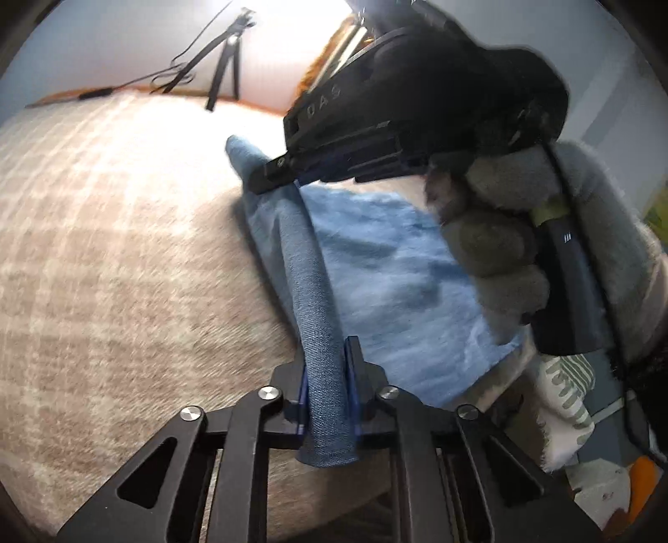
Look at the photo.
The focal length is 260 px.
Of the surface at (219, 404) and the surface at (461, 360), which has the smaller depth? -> surface at (219, 404)
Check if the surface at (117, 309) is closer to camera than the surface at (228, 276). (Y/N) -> Y
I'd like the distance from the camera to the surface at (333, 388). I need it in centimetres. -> 9.0
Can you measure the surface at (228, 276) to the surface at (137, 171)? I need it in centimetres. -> 13.4
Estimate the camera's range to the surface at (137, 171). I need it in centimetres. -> 15.8
